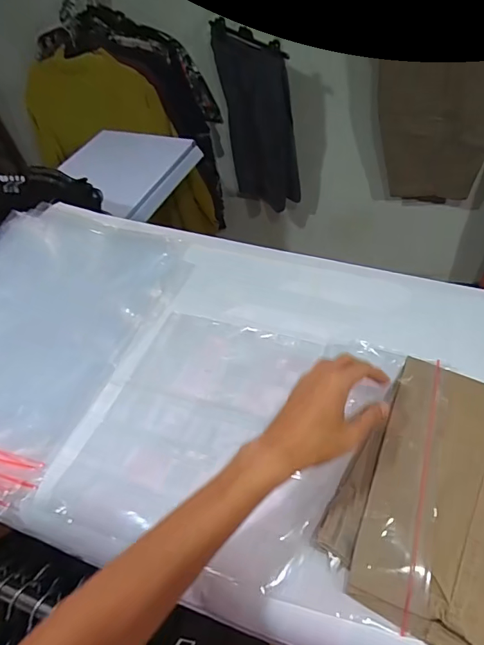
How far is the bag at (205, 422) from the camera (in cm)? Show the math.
Edge pixels: (22, 509), (432, 509)
Physical span ≈ 47.1 cm
Span in pixels = 432 - 22 = 410 px
Focal length ≈ 450 px
Depth = focal length · physical span / span in pixels = 450 · 47.1 / 410 = 51.7 cm
